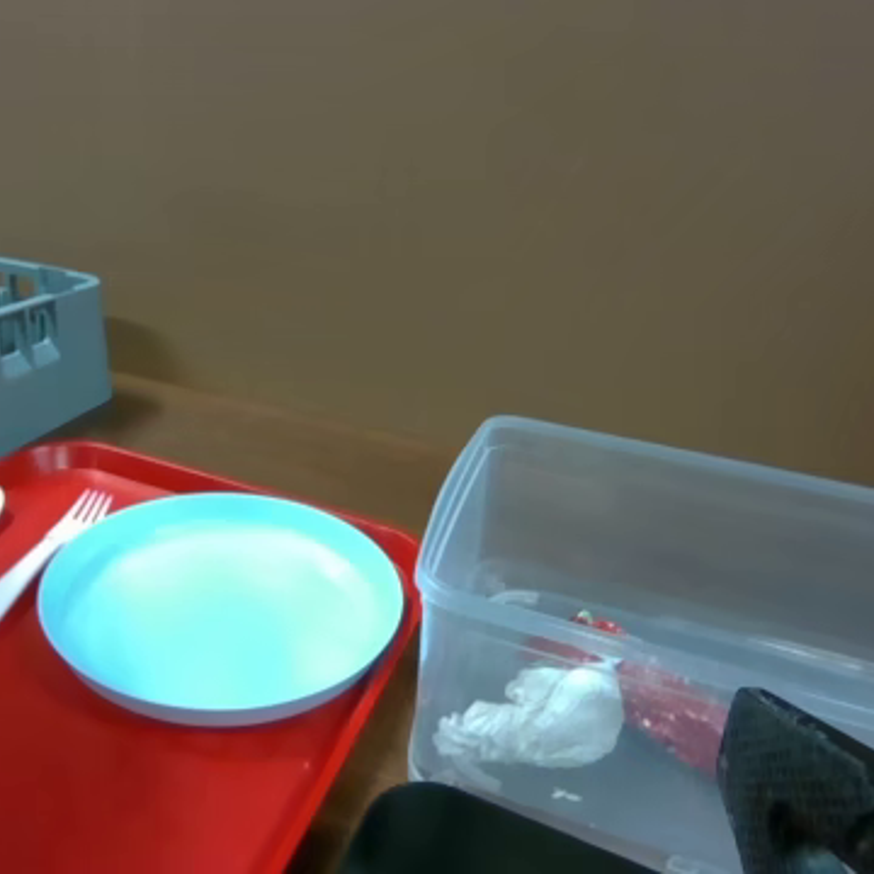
**Question:** The white scrap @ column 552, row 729 is the target. Which way does the red serving tray @ column 110, row 790 have to move in the image to reach it, right or left?
**Answer:** right

**Question:** For the white scrap to reach the plate @ column 217, row 598, which depth direction relative to the camera is needed: farther or closer?
**Answer:** farther

**Question:** How do I get the plate @ column 217, row 598 to the location of the red serving tray @ column 110, row 790? Answer in camera directions: left/right, up/down, forward/back.
**Answer:** left: 1in, then down: 2in, then back: 4in

